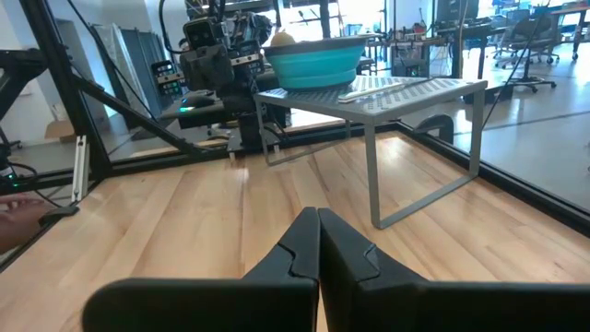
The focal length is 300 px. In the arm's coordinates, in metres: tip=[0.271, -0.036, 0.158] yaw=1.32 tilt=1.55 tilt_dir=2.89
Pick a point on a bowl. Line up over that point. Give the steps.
Bowl: pixel (314, 65)
Going straight down, the gripper lands: below the picture
Gap right in the picture ≈ 0.027 m
Gap up in the picture ≈ 0.401 m
Picture right, in the arm's axes = (cos(yaw), sin(yaw)) = (cos(1.32), sin(1.32)) = (0.248, 0.969)
Picture up, in the arm's axes = (-sin(yaw), cos(yaw)) = (-0.969, 0.248)
Move = gap right * picture right + gap up * picture up = 0.027 * (0.248, 0.969) + 0.401 * (-0.969, 0.248) = (-0.382, 0.126) m
Target = tip + move = (0.271, -0.036) + (-0.382, 0.126) = (-0.111, 0.090) m
Distance to move = sqrt((-0.382)^2 + 0.126^2) = 0.402 m
Lined up before moving (within 0.02 m)? 0.402 >= 0.02, so no
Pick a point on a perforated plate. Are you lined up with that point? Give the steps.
Perforated plate: pixel (383, 106)
Going straight down, the gripper lands: below the picture
Gap right in the picture ≈ 0.096 m
Gap up in the picture ≈ 0.264 m
Picture right, in the arm's axes = (cos(yaw), sin(yaw)) = (cos(1.32), sin(1.32)) = (0.248, 0.969)
Picture up, in the arm's axes = (-sin(yaw), cos(yaw)) = (-0.969, 0.248)
Move = gap right * picture right + gap up * picture up = 0.096 * (0.248, 0.969) + 0.264 * (-0.969, 0.248) = (-0.232, 0.158) m
Target = tip + move = (0.271, -0.036) + (-0.232, 0.158) = (0.039, 0.122) m
Distance to move = sqrt((-0.232)^2 + 0.158^2) = 0.281 m
Lined up (within 0.02 m)? 0.281 >= 0.02, so no
